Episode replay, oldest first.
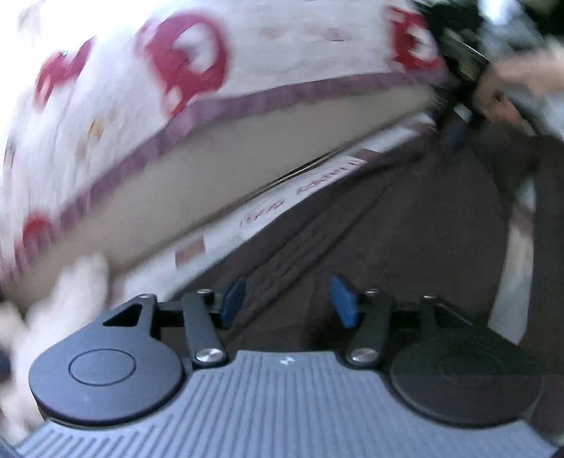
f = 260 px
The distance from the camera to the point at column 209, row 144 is 0.552 metres.
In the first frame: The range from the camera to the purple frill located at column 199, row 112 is 0.511 metres.
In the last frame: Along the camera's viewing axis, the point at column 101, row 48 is 0.372 metres out.
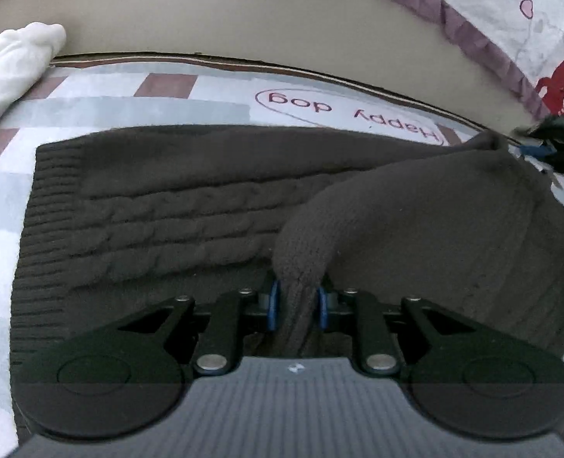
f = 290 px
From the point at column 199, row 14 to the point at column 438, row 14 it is 0.384 metres.
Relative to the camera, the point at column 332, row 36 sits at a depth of 0.379 metres.
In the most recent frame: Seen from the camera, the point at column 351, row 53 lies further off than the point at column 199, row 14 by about 0.072 metres.
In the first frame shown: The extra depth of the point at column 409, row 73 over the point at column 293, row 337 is 0.317 metres.
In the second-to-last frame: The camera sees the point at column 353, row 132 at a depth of 0.670 metres.
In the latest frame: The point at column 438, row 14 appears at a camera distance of 0.327 metres.
